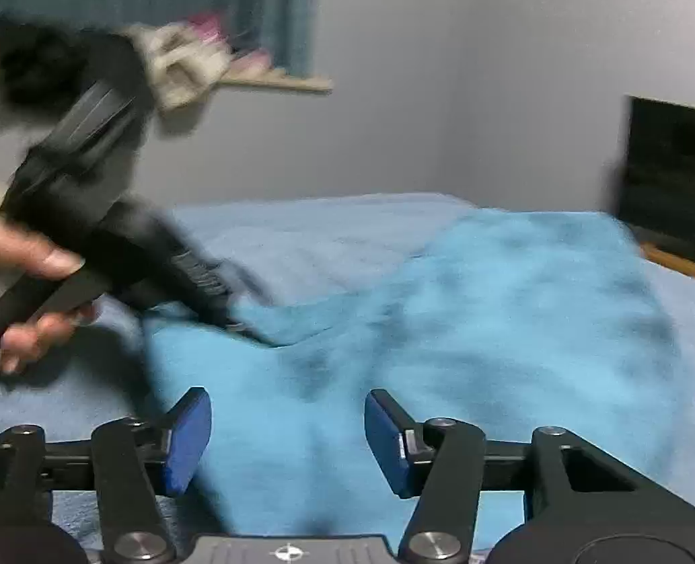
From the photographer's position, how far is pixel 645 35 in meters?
1.67

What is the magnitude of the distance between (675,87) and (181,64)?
79.25 inches

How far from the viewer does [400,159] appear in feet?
8.85

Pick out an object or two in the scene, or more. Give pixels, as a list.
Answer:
- teal garment (453, 336)

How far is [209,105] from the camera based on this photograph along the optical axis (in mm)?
1993

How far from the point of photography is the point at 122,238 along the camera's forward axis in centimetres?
22.2

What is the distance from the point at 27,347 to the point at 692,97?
7.320ft

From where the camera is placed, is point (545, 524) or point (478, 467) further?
point (478, 467)

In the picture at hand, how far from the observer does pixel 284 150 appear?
2.29 m

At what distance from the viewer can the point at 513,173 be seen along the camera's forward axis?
2280 millimetres

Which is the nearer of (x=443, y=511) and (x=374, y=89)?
(x=443, y=511)

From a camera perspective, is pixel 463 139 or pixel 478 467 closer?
pixel 478 467

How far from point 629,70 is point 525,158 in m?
0.67

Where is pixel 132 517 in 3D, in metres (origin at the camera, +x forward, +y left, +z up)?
(0.060, 0.029, -0.034)

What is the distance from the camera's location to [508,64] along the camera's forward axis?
2.19 m

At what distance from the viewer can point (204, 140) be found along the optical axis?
203.6 cm

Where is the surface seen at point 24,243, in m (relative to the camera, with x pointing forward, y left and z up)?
(0.205, 0.154, 0.019)

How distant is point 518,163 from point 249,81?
1293 millimetres
